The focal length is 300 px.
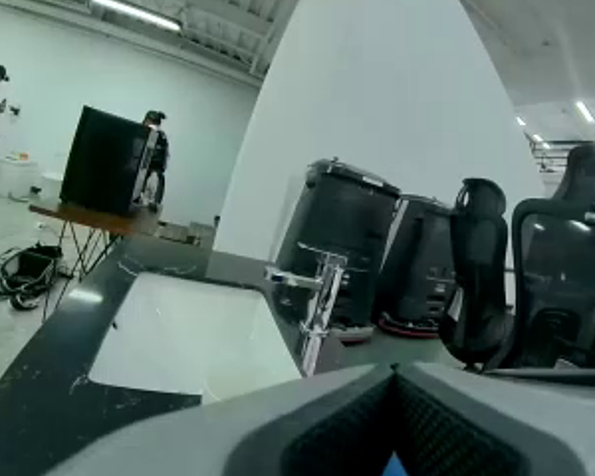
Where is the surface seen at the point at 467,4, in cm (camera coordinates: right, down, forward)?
(192.4, -299.9, 272.6)

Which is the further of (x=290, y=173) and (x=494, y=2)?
(x=494, y=2)

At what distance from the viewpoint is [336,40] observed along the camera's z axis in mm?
1393

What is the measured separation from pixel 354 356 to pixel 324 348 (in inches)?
49.31

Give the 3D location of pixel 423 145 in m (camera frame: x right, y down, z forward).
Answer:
(1.093, -0.840, 2.429)

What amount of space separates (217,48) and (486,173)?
429.8cm

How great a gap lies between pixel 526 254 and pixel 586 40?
425.1cm

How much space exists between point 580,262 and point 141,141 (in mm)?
1948

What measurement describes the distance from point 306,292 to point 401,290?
1436 millimetres

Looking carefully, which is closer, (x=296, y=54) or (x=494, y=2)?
(x=296, y=54)

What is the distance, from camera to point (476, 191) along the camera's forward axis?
44.68 inches

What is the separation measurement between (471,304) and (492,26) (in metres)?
3.919

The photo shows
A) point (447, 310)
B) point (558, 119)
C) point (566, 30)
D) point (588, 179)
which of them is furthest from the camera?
point (558, 119)

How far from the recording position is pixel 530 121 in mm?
3778

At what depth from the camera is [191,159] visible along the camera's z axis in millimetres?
4472

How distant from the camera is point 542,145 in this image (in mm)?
3824

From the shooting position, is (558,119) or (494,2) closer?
(494,2)

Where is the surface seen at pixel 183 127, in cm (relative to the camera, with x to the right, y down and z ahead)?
(-172.9, -157.3, 437.6)

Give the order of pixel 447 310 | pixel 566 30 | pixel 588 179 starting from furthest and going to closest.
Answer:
pixel 566 30, pixel 447 310, pixel 588 179

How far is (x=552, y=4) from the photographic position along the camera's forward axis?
6.883 ft

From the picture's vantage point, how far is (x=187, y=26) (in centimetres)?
372.7

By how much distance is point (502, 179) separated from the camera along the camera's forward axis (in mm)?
2951

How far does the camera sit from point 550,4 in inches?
83.14
